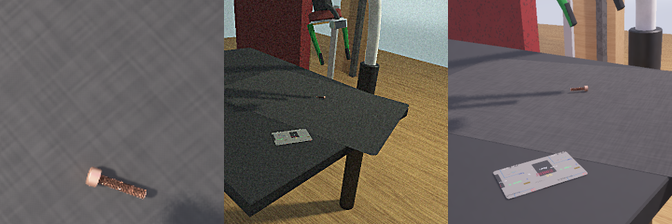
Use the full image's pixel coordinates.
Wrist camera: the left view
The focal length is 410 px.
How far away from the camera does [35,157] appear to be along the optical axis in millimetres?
214

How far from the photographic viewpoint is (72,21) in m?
0.227

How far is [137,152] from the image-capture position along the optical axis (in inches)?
8.77

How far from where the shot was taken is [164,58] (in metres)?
0.231

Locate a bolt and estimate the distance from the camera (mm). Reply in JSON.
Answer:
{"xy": [112, 183], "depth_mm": 212}

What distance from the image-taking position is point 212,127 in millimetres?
230
